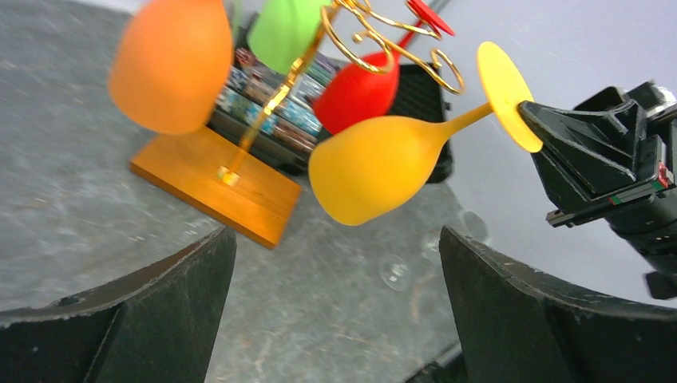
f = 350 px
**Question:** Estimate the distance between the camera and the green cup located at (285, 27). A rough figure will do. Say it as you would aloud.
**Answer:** Three hundred seventy-five millimetres.

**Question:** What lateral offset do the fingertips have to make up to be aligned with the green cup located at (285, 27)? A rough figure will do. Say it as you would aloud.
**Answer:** Sixty millimetres left.

